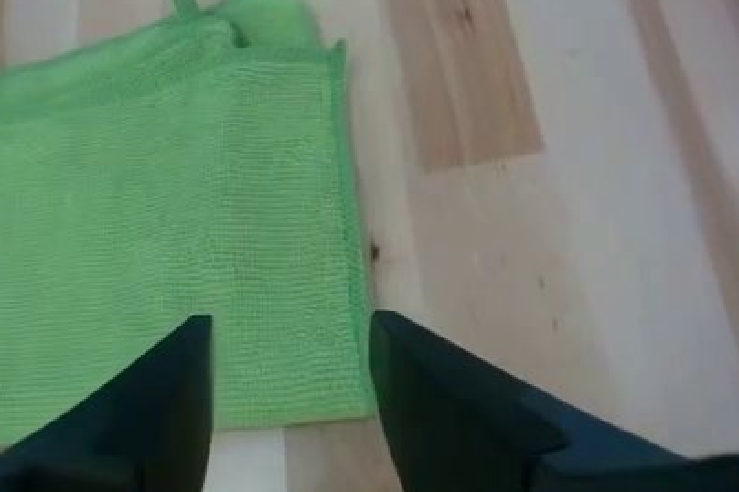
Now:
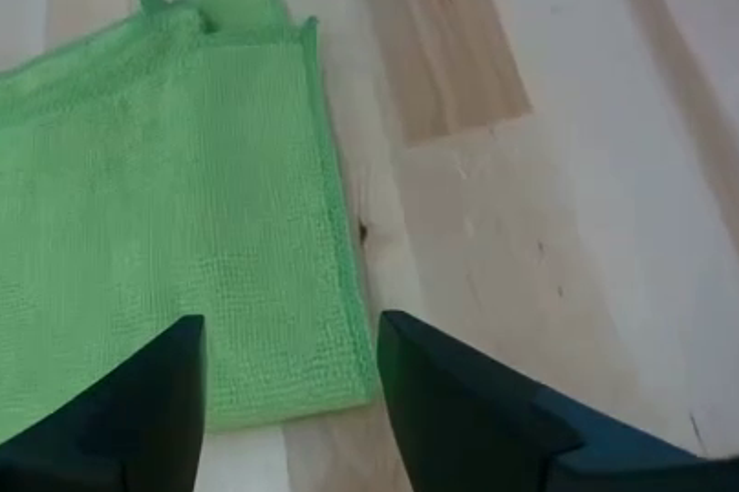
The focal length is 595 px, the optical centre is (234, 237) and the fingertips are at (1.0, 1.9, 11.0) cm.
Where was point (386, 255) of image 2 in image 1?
[395, 276]
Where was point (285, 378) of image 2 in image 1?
[292, 387]
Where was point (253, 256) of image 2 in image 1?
[268, 268]
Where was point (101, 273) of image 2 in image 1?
[121, 271]
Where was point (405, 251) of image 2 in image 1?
[413, 274]
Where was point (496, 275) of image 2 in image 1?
[497, 304]
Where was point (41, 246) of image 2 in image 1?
[64, 240]
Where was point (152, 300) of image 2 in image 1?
[169, 302]
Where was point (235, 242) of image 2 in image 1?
[252, 252]
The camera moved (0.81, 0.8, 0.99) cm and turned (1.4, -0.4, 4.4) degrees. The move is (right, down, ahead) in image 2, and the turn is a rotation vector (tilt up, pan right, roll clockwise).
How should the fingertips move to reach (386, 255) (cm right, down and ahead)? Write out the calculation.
In image 1: (395, 276)
Lens distortion: small
With the camera's turn undone = (395, 276) rotated by (-1.4, 0.4, -4.4) degrees = (403, 278)
Disparity in y = 278 − 255 = 23 px
Pixels from centre = 278 − 237 = 41 px
Depth = (focal length × move down − pixels from centre × move ahead) / disparity = (595 × 0.8 − 41 × 0.99) / 23 = (476 − 40.59) / 23 = 435.41 / 23 = 18.9 cm
Right of the camera = (x − centre x) × depth / focal length = (386 − 234) × 18.9 / 595 = 4.8 cm
Down from the camera = (y − centre y) × depth / focal length = (255 − 237) × 18.9 / 595 = 0.6 cm
Offset = (right, down, depth) − fingertips = (4.8, 0.6, 18.9) − (1.0, 1.9, 11.0) = (3.8, -1.3, 7.9) cm
Between the fingers? no
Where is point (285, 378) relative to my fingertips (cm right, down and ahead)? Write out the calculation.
In image 1: (292, 387)
Lens distortion: small
With the camera's turn undone = (292, 387) rotated by (-1.4, 0.4, -4.4) degrees = (309, 398)
Disparity in x = 309 − 285 = 24 px
Pixels from centre = 309 − 234 = 75 px
Depth = (focal length × move right − pixels from centre × move ahead) / disparity = (595 × 0.81 − 75 × 0.99) / 24 = (481.95 − 74.25) / 24 = 407.7 / 24 = 17.0 cm
Right of the camera = (x − centre x) × depth / focal length = (285 − 234) × 17.0 / 595 = 1.5 cm
Down from the camera = (y − centre y) × depth / focal length = (378 − 237) × 17.0 / 595 = 4.0 cm
Offset = (right, down, depth) − fingertips = (1.5, 4.0, 17.0) − (1.0, 1.9, 11.0) = (0.5, 2.1, 6.0) cm
Between the fingers? no
